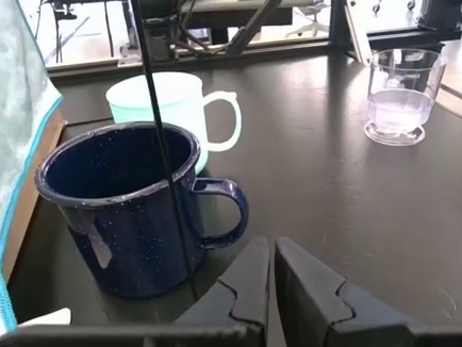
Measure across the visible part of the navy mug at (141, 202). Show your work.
Real span ≈ 9.0 cm
Edge pixels: (75, 245), (194, 170)
Span in pixels = √((194 − 75)² + (245 − 170)²) = 141 px
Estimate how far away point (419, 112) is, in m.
0.370
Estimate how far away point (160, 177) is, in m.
0.273
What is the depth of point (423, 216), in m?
0.290
